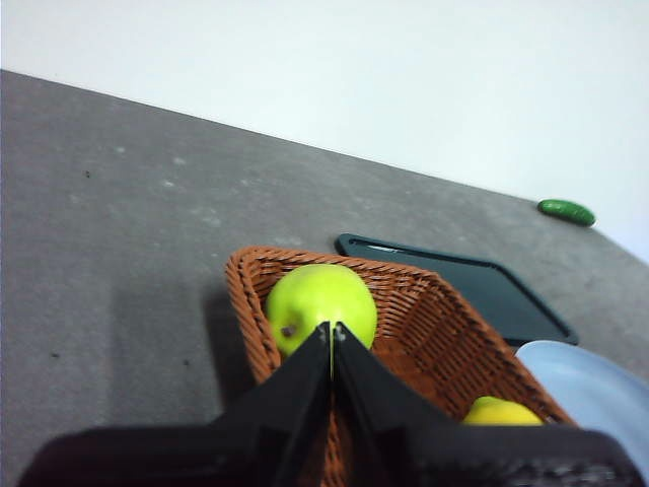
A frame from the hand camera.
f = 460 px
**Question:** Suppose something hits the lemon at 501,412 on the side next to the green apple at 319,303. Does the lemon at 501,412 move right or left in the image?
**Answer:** Right

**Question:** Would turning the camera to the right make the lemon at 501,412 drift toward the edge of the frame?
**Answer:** No

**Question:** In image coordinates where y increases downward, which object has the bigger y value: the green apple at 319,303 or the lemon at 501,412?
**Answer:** The lemon

